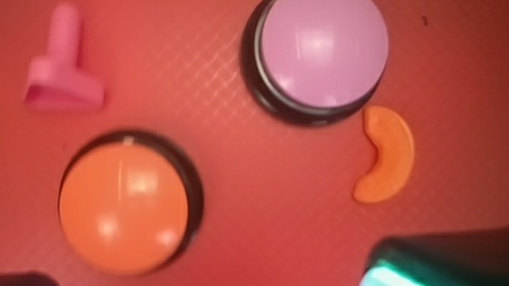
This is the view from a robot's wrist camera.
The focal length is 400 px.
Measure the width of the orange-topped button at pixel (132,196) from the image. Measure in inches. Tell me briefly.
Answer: It's about 3.1 in across.
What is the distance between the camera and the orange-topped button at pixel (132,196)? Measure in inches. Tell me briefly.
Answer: 8.4 in, roughly.
